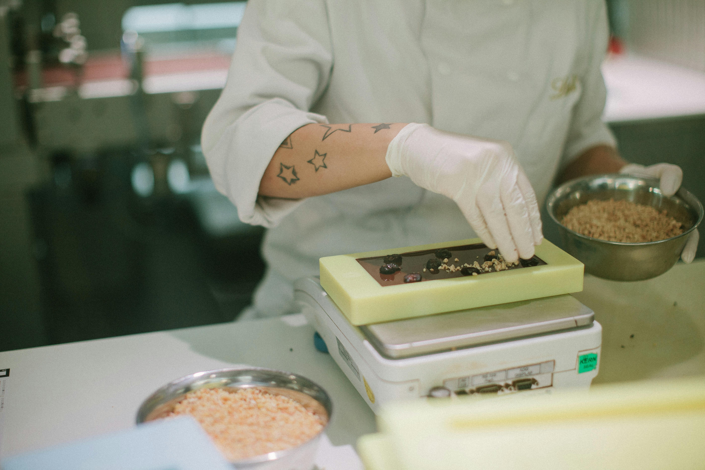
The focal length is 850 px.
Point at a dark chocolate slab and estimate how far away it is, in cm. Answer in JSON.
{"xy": [428, 254], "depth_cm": 85.0}
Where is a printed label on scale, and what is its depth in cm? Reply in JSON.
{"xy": [501, 376], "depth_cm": 74.4}
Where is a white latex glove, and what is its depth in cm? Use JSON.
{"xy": [472, 184], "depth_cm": 81.8}
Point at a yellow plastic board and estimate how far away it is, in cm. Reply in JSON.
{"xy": [443, 291], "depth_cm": 76.5}
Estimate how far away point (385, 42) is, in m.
0.966
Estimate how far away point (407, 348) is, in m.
0.718
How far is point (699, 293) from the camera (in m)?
1.011
